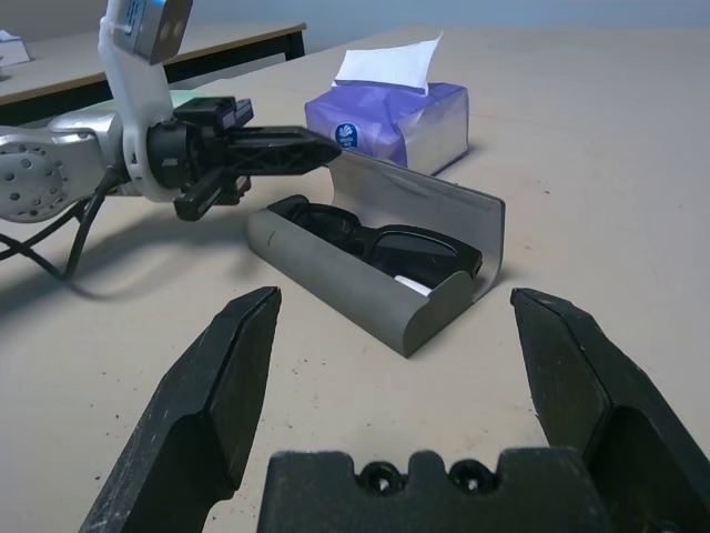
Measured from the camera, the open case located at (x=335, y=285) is 245mm away.
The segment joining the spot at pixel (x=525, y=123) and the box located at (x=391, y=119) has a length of 198mm.
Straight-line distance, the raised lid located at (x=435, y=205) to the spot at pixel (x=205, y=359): 198mm.
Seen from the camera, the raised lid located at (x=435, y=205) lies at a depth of 263mm.
